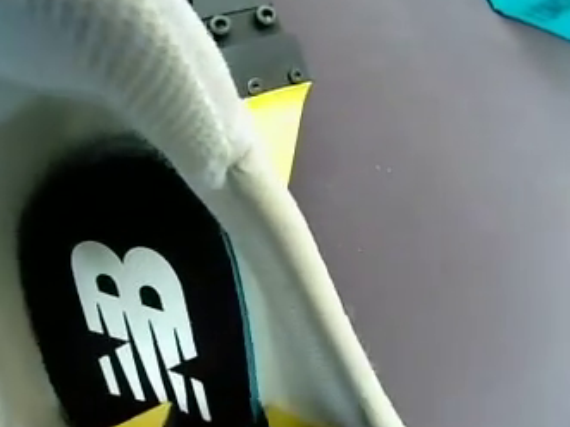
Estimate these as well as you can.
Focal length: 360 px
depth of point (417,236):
16 cm
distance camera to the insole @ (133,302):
10 cm
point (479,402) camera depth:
16 cm
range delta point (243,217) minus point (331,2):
-10 cm
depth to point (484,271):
17 cm
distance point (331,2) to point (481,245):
14 cm
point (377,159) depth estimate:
15 cm
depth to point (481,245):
17 cm
